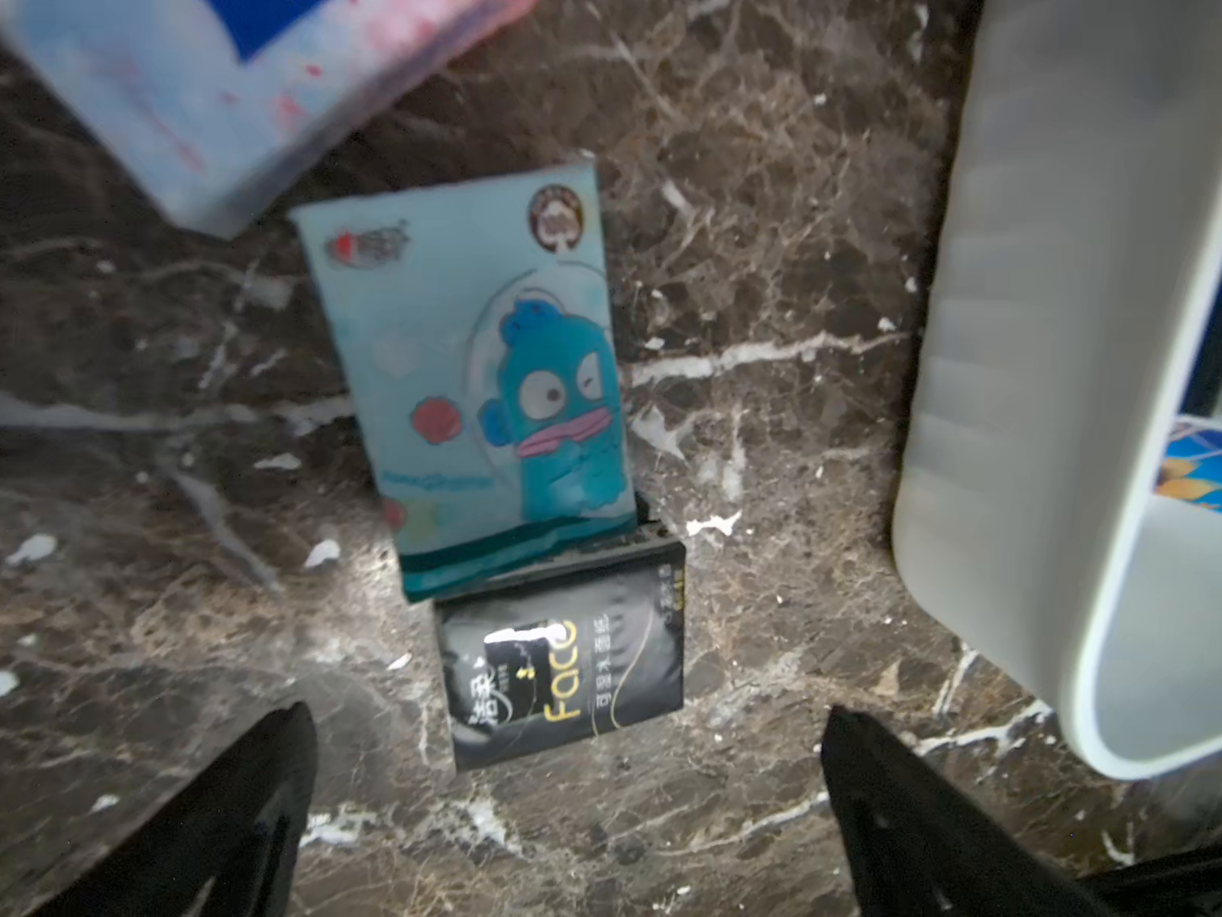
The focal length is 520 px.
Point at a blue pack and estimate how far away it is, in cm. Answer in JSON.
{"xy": [463, 291], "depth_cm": 9.0}
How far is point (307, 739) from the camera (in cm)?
8.9
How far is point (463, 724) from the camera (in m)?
0.122
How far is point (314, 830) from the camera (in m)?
0.142
